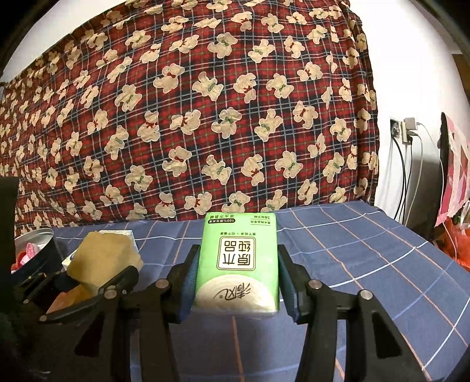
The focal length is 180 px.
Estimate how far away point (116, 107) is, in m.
0.324
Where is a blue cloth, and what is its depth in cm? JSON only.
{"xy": [350, 246], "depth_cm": 28.9}
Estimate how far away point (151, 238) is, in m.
0.364
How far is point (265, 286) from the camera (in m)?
0.089
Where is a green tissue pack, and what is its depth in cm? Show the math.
Pixel: (237, 271)
Opposite edges: (198, 264), (277, 265)
Size in pixels = √((277 - 198)² + (265 - 264)²) = 79 px
Physical size ≈ 4.5 cm
Depth = focal length × physical size / size in pixels = 180 × 4.5 / 79 = 10.3 cm
